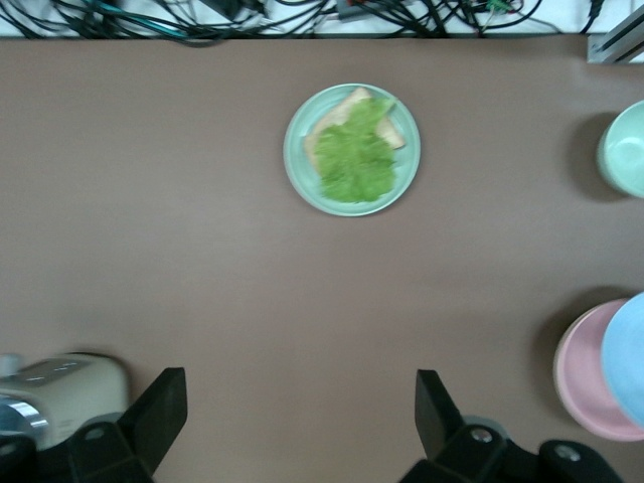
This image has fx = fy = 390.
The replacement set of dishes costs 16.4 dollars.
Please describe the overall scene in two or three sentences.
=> A brownish tabletop is seen from above, with a light green plate holding bread and a green lettuce leaf near the top centre. Pink, blue and light green dishes sit along the right side, and a cream-coloured appliance is at the lower left. Black gripper parts extend into the bottom of the view, and tangled cables run along the top edge.
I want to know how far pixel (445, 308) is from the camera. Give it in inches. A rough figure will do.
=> 23 inches.
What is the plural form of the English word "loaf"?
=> The plural is "loaves".
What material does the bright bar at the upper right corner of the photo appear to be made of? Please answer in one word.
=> Metal
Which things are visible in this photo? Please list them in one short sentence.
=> The photo shows a plate with bread and lettuce, several coloured dishes, a cream-coloured appliance, black gripper parts and cables on a tabletop.
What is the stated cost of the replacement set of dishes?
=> 16.4 dollars
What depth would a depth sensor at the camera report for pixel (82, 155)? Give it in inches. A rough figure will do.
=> 25 inches.
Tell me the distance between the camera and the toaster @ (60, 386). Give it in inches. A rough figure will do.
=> 20 inches.
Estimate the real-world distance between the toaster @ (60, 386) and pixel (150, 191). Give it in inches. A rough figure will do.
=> 12 inches.
